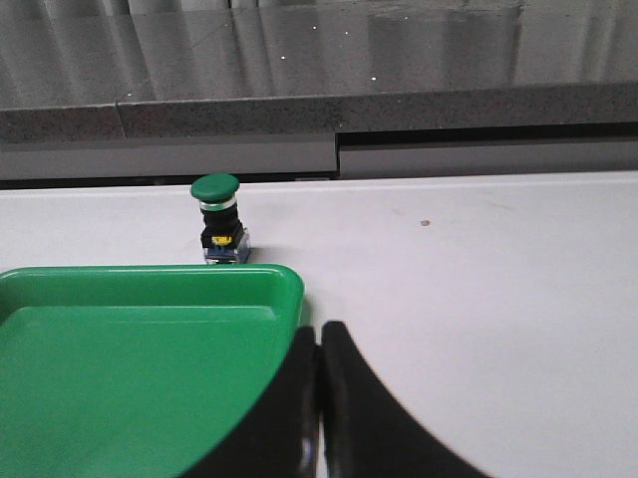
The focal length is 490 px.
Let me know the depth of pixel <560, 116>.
Approximately 0.475 metres.
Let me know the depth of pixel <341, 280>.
Approximately 0.396 metres.
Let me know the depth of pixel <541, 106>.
Approximately 0.471 metres.
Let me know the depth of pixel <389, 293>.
Approximately 0.378 metres.
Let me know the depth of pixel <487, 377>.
Approximately 0.305 metres.
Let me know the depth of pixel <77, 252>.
Approximately 0.461 metres.
